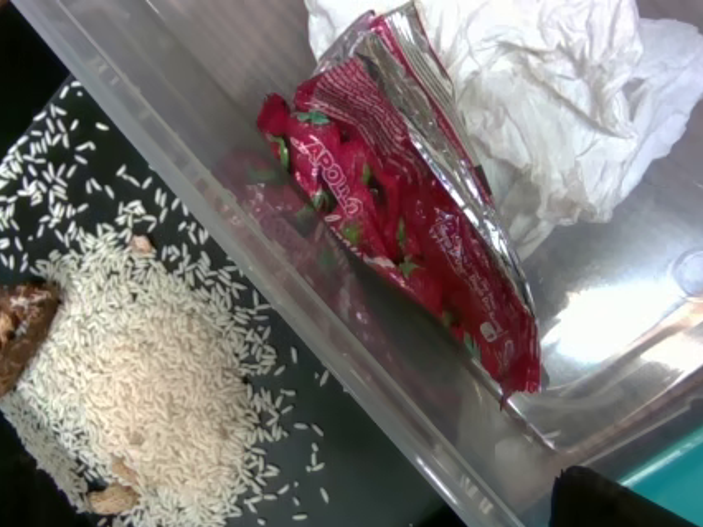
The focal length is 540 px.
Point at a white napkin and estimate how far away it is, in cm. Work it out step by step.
Location: (581, 76)
Opposite edges: (467, 130), (701, 35)
Size in pixels = sqrt((701 - 467)^2 + (130 - 35)^2) = 253 px
Physical size ≈ 7.4 cm
Depth = focal length * physical size / size in pixels = 540 * 7.4 / 253 = 15.8 cm
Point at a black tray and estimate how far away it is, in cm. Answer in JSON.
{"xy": [5, 81], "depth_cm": 22.4}
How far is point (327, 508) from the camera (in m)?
0.230
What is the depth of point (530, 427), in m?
0.203
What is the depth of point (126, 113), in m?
0.124
